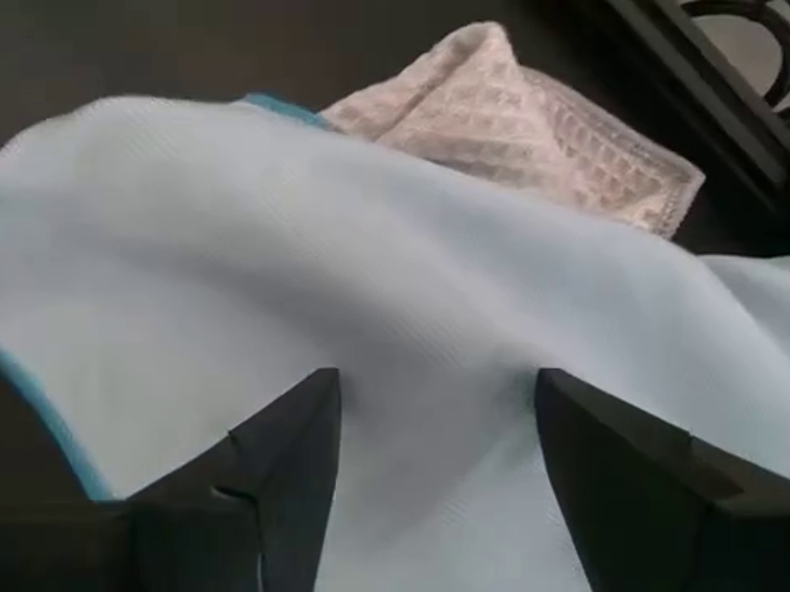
am I lined up on the cloth at (471, 112) to within 0.024 m
Return a boolean.
false
How far must I push the gripper forward so the fingertips line up with the cloth at (471, 112)? Round it.
The cloth at (471, 112): 0.05 m.
